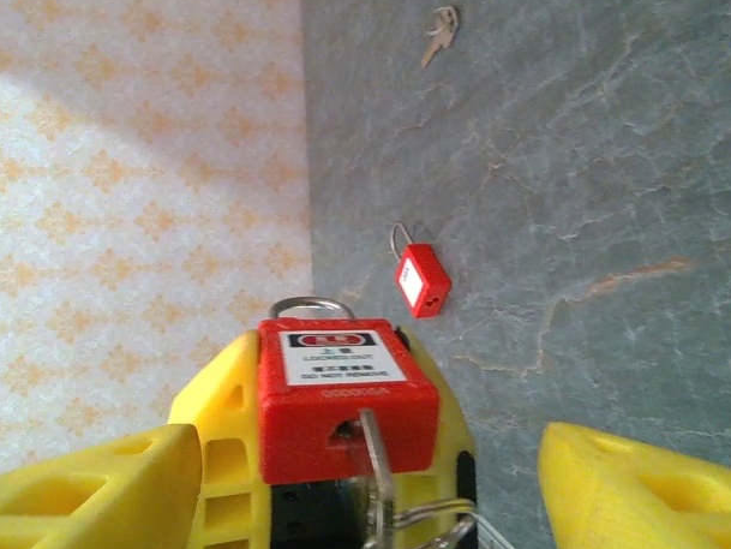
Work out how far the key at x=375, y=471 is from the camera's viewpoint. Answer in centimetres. Approx. 9.4 centimetres.
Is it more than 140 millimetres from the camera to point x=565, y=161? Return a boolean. True
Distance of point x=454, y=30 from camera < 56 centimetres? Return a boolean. True
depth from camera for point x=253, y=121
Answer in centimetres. Approx. 73.1 centimetres.
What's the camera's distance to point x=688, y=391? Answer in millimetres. Approx. 185 millimetres.
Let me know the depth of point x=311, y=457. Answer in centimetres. Approx. 9.9 centimetres.
